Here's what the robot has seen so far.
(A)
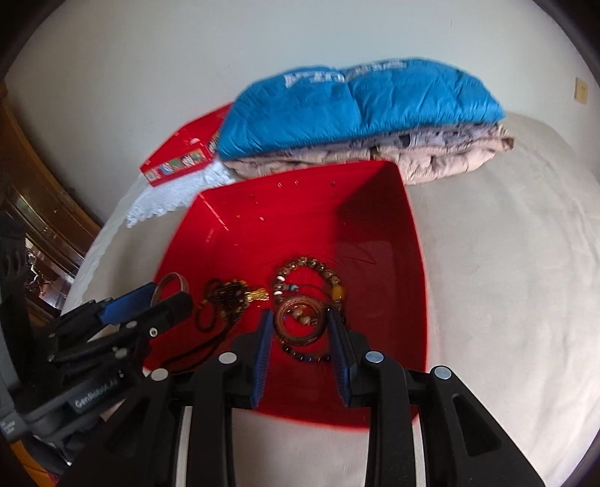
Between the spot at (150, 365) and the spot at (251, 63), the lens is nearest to the spot at (150, 365).
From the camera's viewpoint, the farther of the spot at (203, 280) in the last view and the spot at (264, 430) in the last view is the spot at (203, 280) in the last view.
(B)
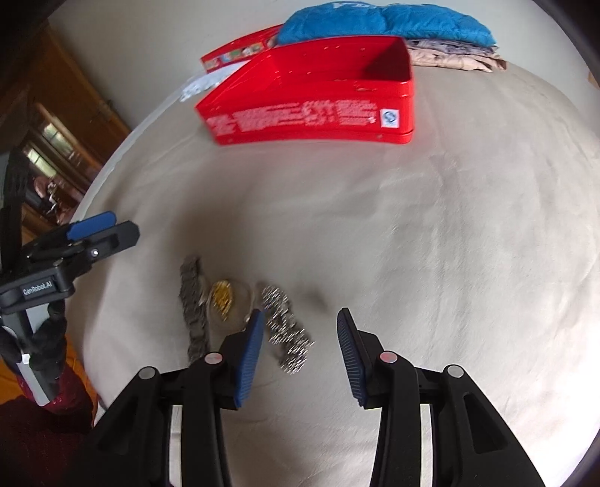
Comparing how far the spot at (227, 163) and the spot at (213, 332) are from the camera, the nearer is the spot at (213, 332).
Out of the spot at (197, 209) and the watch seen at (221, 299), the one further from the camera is the spot at (197, 209).
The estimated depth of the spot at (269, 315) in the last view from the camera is 15.3 centimetres.
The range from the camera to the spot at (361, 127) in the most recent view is 19.0 centimetres.
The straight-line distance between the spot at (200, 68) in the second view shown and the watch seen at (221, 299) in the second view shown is 107.6 centimetres.
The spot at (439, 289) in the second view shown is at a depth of 12.8 centimetres.
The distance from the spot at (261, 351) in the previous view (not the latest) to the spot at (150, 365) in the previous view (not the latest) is 18.3 centimetres.
